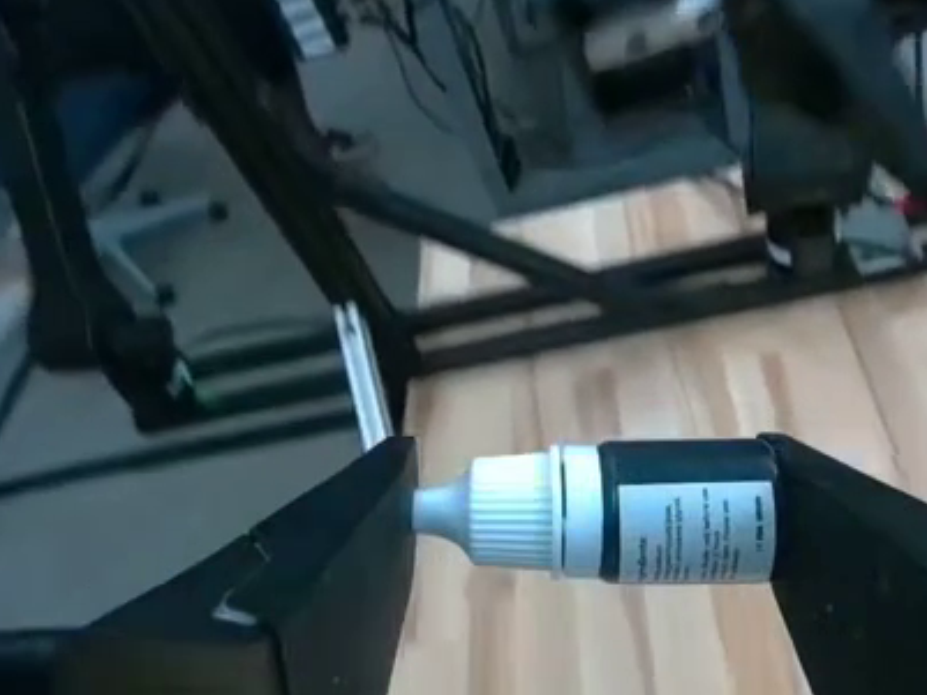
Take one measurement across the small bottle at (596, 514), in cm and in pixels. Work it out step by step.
True size ≈ 1.6 cm
Endpoints: (595, 447), (597, 576)
Size in the image = √((597 - 595)² + (576 - 447)²) = 129 px
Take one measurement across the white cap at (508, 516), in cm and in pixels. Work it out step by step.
True size ≈ 1.4 cm
Endpoints: (508, 456), (508, 566)
Size in the image = 566 - 456 = 110 px
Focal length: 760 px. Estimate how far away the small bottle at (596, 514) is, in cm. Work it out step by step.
Distance from the camera = focal length × true size / size in the image = 760 × 1.6 / 129 = 9.4 cm
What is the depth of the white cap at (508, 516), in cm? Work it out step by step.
Distance from the camera = focal length × true size / size in the image = 760 × 1.4 / 110 = 9.7 cm
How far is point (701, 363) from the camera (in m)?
0.61
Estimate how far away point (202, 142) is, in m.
2.97
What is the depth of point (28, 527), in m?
1.89
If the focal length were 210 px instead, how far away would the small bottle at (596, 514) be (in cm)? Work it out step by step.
Distance from the camera = focal length × true size / size in the image = 210 × 1.6 / 129 = 2.6 cm
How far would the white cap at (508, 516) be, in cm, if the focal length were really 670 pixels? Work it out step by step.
Distance from the camera = focal length × true size / size in the image = 670 × 1.4 / 110 = 8.5 cm
